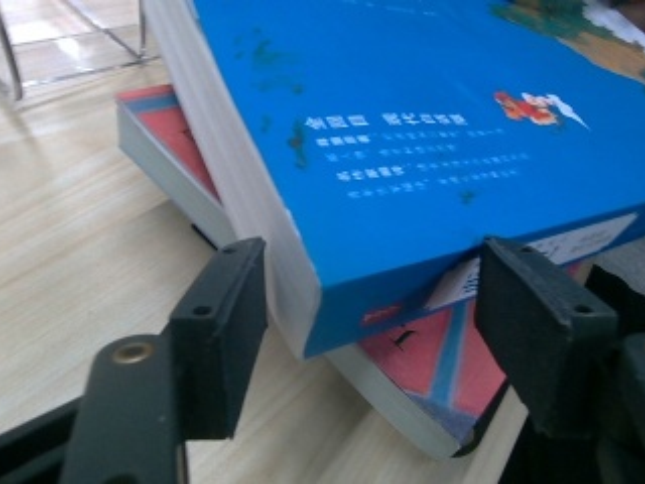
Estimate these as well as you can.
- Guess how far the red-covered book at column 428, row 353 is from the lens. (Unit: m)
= 0.150
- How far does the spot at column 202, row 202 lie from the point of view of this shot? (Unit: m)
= 0.154
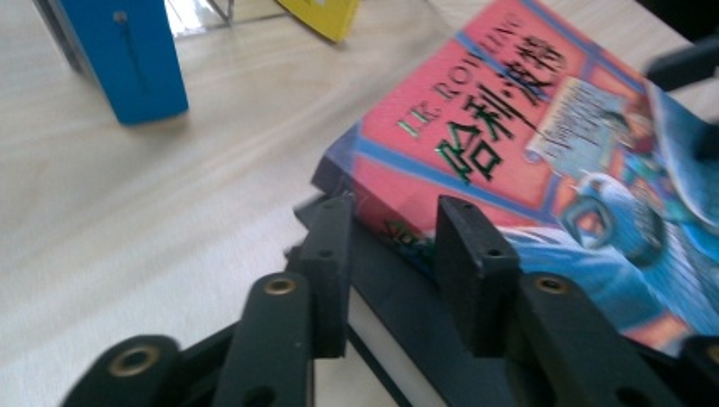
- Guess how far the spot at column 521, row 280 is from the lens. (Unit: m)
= 0.069
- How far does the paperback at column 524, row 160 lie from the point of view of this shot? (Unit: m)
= 0.138
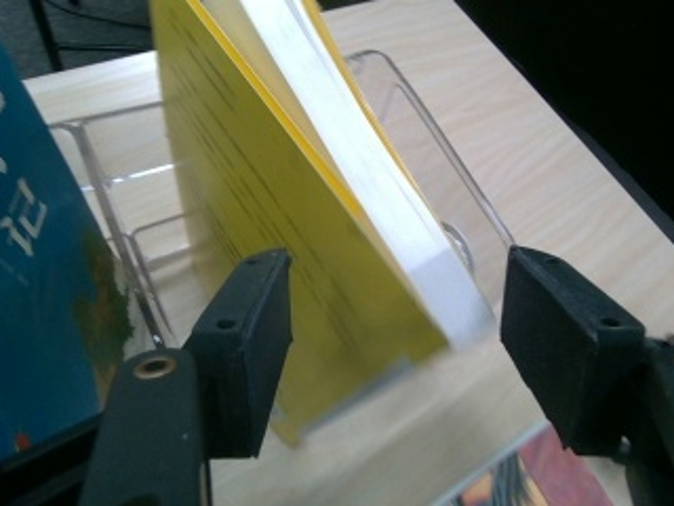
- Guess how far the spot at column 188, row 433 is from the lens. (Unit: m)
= 0.054
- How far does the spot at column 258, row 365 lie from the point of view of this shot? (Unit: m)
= 0.078
